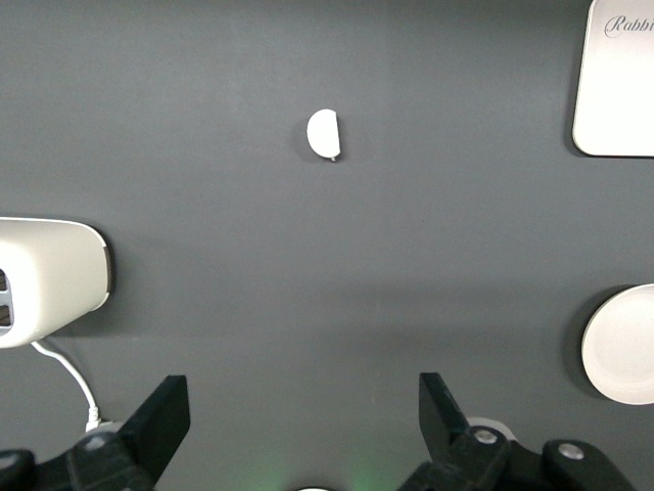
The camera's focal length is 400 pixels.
quick q: pixel column 320, row 178 under 90 centimetres from the cam? (Y/N)
Answer: Y
Tell me whether pixel column 617, row 438 is closer to the camera than pixel column 313, row 18. (Y/N)
Answer: N
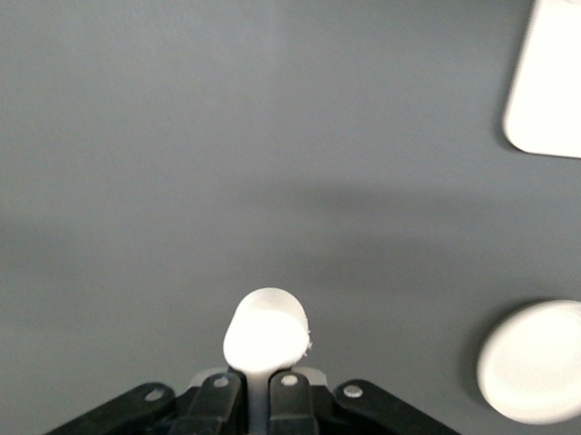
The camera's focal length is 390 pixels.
quick q: pixel column 539, row 382 under 80 centimetres from the cam? (Y/N)
Answer: Y
Tell me whether pixel column 223, row 298 is closer to the camera than pixel column 55, row 147. (Y/N)
Answer: N
